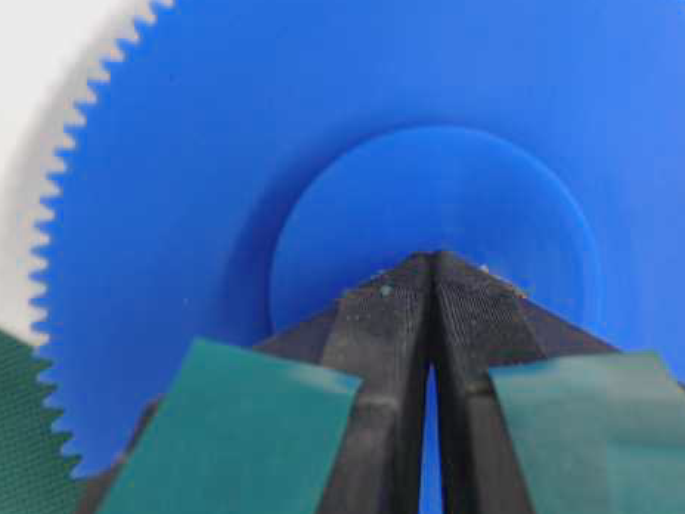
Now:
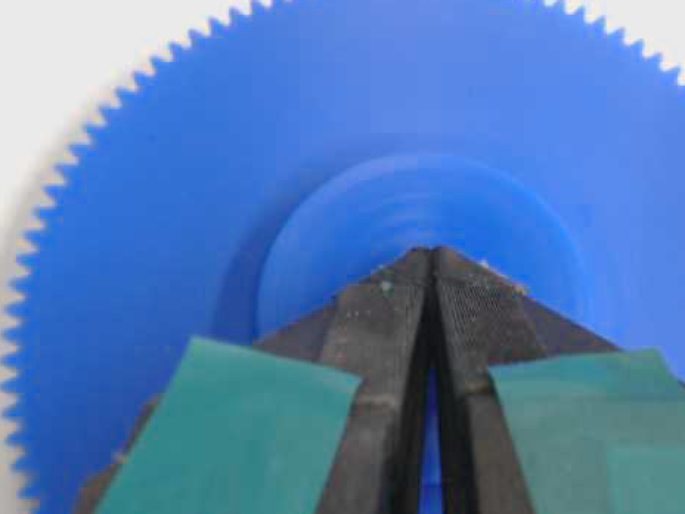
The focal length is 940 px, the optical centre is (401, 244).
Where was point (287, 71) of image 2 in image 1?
out of view
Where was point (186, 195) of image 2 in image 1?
out of view
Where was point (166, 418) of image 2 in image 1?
on the gripper
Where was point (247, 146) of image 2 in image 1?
out of view
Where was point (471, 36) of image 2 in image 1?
out of view
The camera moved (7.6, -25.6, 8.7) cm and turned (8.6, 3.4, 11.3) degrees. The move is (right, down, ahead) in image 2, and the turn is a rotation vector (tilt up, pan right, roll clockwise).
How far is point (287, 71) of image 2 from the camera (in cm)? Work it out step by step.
In image 1: out of view, so can't triangulate
Estimated depth ~ 15.8 cm
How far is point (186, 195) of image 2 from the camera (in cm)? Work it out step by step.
In image 1: out of view, so can't triangulate
Estimated depth ~ 15.5 cm
